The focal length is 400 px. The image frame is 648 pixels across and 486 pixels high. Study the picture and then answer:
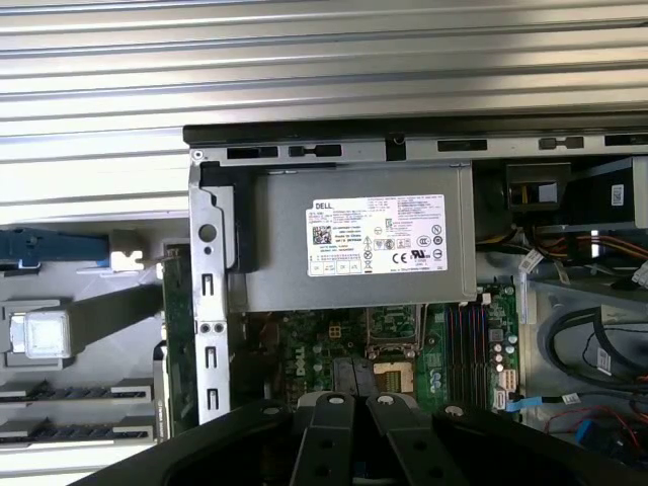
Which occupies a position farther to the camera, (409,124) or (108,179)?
(108,179)

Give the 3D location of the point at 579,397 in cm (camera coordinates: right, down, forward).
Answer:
(24.2, 14.3, 37.6)

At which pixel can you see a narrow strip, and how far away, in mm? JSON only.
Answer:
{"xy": [179, 334], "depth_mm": 315}

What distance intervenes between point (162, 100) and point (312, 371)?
28.9 cm

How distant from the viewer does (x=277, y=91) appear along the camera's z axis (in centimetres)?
37.6

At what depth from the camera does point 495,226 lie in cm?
37.2

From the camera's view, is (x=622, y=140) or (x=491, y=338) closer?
(x=622, y=140)

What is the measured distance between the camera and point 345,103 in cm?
37.6

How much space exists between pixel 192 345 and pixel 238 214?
178 millimetres

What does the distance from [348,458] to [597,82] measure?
429mm

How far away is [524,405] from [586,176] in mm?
208

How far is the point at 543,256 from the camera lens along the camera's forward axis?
34.1 cm

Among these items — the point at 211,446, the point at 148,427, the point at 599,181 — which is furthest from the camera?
the point at 148,427

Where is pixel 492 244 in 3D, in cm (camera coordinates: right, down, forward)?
(15.4, -0.3, 36.6)

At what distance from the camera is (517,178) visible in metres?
0.225

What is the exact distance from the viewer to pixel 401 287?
0.224 metres

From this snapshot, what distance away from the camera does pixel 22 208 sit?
1.237 feet

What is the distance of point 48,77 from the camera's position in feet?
1.232
